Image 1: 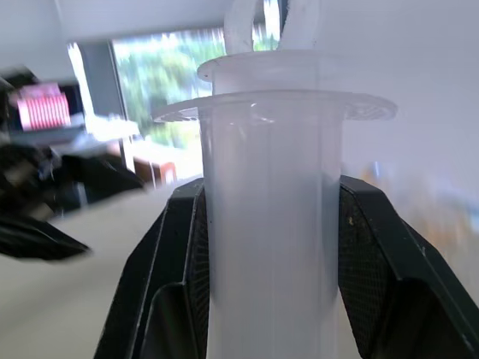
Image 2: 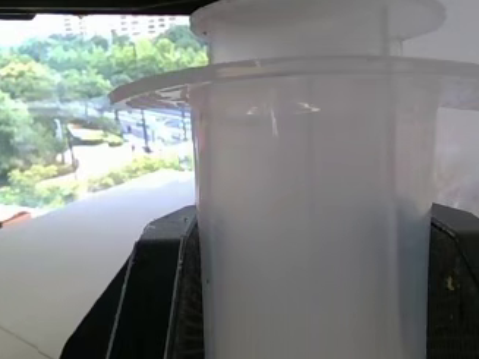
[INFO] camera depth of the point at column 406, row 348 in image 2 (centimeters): 8
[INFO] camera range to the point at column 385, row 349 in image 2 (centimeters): 8
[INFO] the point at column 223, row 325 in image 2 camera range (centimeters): 8
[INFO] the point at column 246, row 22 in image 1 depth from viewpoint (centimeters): 8
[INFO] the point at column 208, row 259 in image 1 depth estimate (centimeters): 9
